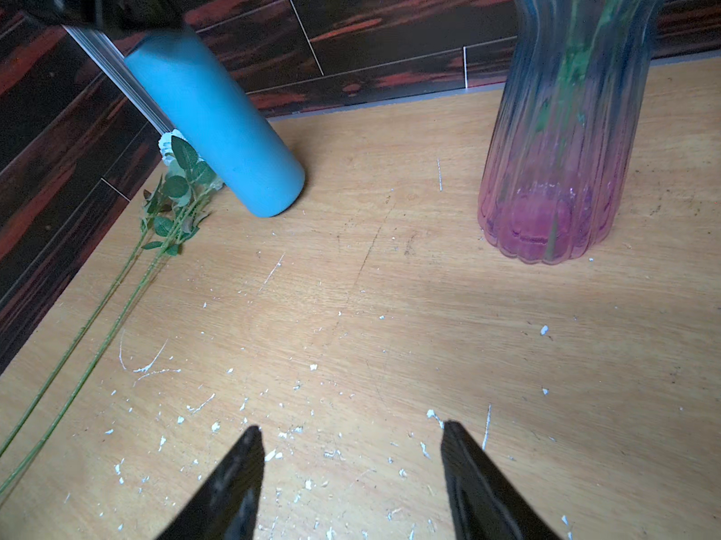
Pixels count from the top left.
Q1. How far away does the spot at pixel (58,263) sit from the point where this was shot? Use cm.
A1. roughly 56.7 cm

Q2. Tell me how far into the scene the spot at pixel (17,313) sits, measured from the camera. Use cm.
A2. roughly 52.5 cm

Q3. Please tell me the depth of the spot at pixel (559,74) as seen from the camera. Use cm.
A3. roughly 17.5 cm

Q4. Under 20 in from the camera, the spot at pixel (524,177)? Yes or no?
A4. yes

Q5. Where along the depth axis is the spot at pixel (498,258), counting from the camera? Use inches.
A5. roughly 11.6 in

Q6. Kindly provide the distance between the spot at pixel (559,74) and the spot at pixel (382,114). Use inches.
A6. roughly 12.6 in

